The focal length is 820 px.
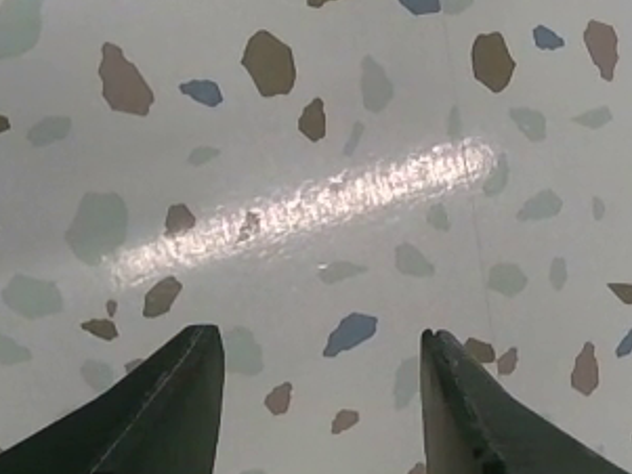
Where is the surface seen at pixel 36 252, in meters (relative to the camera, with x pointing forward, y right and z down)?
(0.228, -0.076, 0.004)

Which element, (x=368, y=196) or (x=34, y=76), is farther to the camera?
(x=368, y=196)

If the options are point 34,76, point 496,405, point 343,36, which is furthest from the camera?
point 343,36

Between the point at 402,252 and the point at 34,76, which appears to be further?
the point at 402,252

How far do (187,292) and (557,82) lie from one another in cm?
13.4

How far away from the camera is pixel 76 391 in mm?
242

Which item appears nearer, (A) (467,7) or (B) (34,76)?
(B) (34,76)

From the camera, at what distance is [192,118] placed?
230mm

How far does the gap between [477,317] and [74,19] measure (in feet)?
0.512

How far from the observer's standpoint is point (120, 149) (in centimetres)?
22.7

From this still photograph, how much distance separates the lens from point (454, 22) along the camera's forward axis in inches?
9.63

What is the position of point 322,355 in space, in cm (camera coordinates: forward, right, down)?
(26.2, 0.2, 3.7)

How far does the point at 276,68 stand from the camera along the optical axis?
0.233m

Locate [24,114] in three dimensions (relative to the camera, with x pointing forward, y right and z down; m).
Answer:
(0.218, -0.076, -0.032)

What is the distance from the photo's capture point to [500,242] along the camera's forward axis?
0.270m

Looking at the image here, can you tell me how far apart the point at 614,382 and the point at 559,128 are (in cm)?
10.1

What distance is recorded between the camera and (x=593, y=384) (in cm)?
29.7

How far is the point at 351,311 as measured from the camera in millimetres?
260

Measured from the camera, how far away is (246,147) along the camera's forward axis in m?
0.237

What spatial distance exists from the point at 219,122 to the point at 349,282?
6.5 cm

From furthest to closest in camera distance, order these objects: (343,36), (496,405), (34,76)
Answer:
1. (343,36)
2. (34,76)
3. (496,405)

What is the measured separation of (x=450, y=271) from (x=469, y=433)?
17.5 cm

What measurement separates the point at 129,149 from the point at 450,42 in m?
0.100
